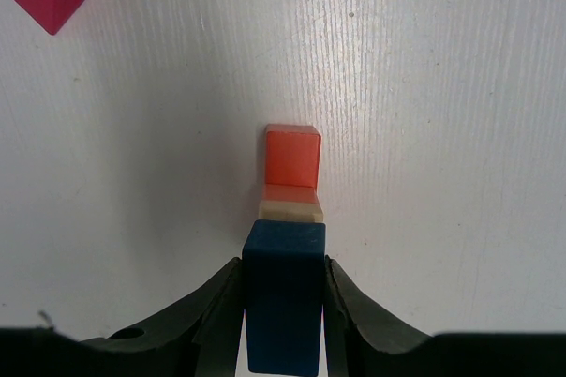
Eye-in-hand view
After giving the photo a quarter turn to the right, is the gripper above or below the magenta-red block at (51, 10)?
below

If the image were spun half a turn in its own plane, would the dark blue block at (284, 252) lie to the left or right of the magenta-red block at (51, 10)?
left

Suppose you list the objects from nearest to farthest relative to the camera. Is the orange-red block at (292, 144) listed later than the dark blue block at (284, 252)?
yes

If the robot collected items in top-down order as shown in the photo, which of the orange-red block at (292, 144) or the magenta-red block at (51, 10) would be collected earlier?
the magenta-red block

